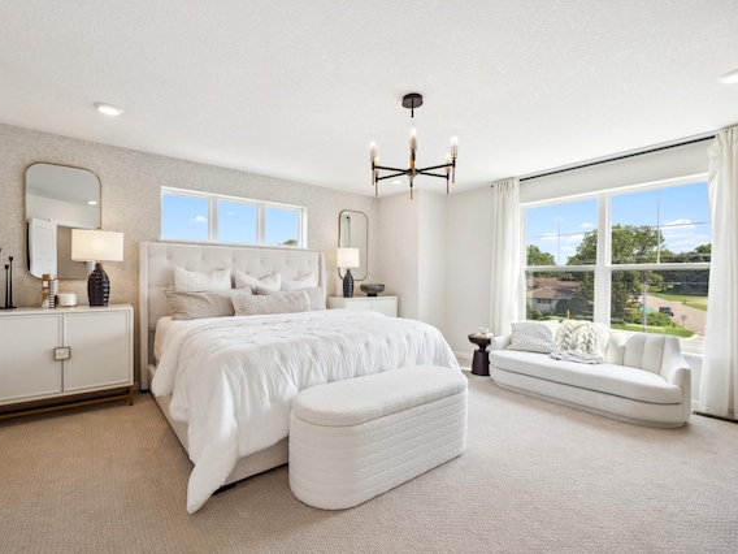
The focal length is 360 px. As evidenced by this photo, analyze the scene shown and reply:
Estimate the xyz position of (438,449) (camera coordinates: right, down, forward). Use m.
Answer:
(0.43, 1.07, 2.29)

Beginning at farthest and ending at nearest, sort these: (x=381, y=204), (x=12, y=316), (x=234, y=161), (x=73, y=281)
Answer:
1. (x=381, y=204)
2. (x=234, y=161)
3. (x=73, y=281)
4. (x=12, y=316)

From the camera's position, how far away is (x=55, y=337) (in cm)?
288

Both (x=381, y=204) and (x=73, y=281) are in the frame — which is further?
(x=381, y=204)

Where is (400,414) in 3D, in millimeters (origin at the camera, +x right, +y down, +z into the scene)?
(177, 778, 2082)

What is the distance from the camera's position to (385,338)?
2807 millimetres

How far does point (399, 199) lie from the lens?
5.67m

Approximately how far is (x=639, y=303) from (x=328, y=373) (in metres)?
3.58

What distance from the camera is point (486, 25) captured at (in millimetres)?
1889

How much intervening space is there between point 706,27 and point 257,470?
11.1ft

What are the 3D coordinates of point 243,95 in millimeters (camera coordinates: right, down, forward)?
(-909, -1309, 2597)

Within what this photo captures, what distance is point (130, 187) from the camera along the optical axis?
3717 mm

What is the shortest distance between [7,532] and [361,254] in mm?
4709

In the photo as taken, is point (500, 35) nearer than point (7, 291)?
Yes

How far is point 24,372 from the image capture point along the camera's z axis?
276cm

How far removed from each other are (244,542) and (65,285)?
10.5ft

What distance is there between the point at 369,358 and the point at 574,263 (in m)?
3.22

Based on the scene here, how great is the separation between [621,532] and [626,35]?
2495mm

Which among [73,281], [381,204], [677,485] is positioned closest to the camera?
[677,485]

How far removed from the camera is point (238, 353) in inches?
81.7

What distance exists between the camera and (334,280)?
5.44 m

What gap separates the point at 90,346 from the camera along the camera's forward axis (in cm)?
304

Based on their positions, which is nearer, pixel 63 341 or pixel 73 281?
pixel 63 341
